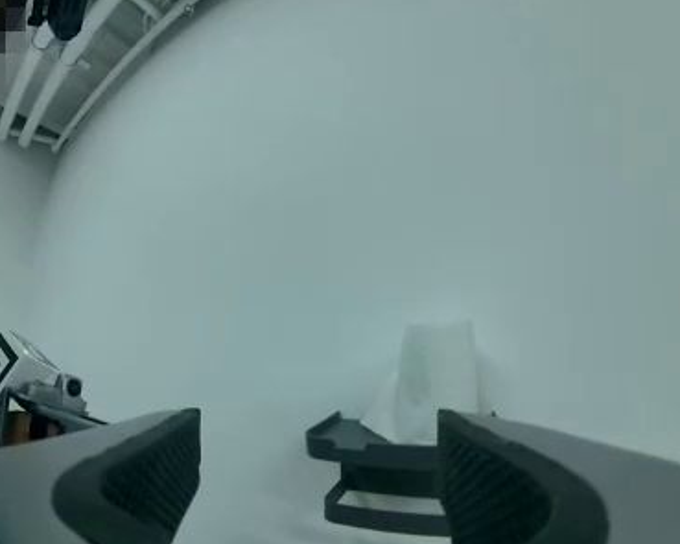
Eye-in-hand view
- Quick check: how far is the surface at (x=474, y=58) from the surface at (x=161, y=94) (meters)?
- The distance separating the surface at (x=474, y=58) and the surface at (x=161, y=94) is roughly 0.942 m.
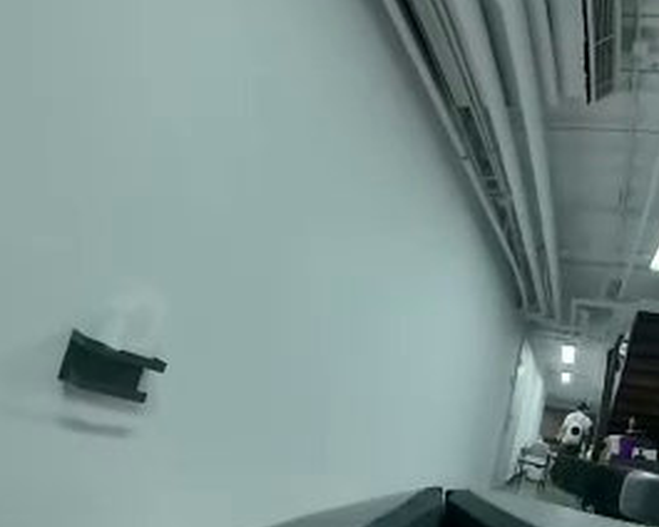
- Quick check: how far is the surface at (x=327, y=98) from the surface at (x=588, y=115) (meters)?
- The distance separating the surface at (x=327, y=98) and the surface at (x=588, y=115) is roughly 1.589 m.
